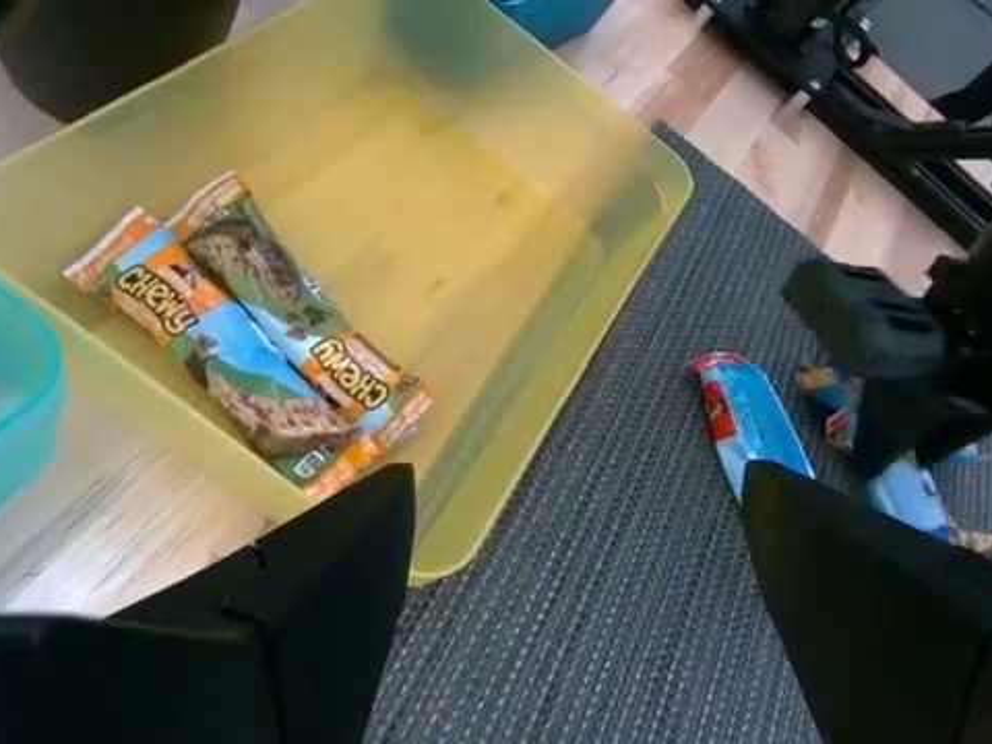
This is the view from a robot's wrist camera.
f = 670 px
Tell me the horizontal and vertical moves to align the end effector with the shallow yellow plastic tray near [470, 195]. Answer in cm. Say it as you would aloud.
left four centimetres, up three centimetres
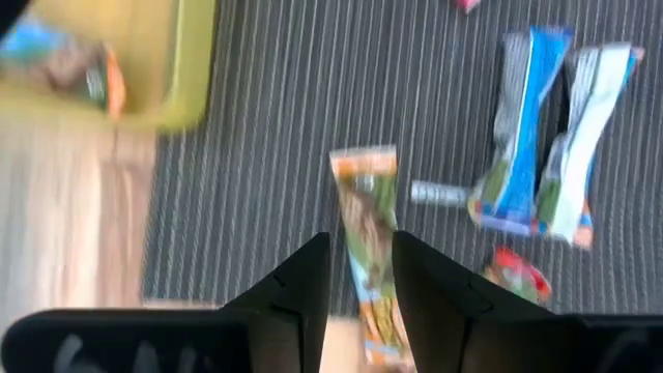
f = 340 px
Tell me the horizontal and vertical moves to align the end effector with the yellow tray near [157, 31]. Answer in cm. Say it as you would aloud.
left twelve centimetres, up eight centimetres
